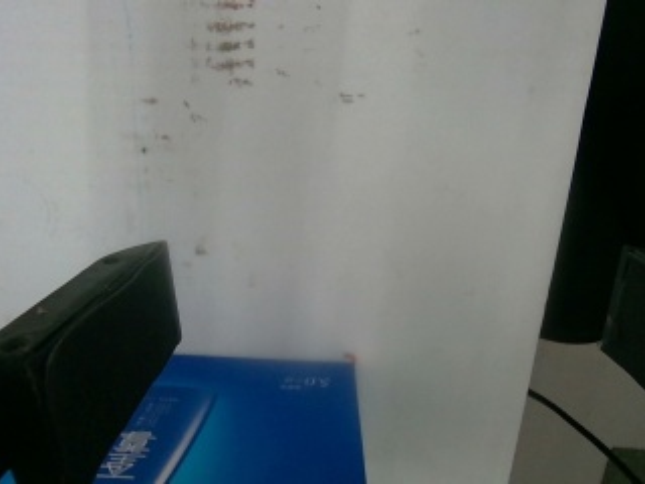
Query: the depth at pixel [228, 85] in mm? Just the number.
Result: 284
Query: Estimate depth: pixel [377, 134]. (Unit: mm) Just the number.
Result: 292
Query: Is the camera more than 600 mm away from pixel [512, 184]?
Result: no
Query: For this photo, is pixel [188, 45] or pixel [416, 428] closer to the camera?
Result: pixel [188, 45]
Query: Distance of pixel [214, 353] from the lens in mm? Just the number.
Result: 333
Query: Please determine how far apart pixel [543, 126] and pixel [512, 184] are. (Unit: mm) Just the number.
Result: 44
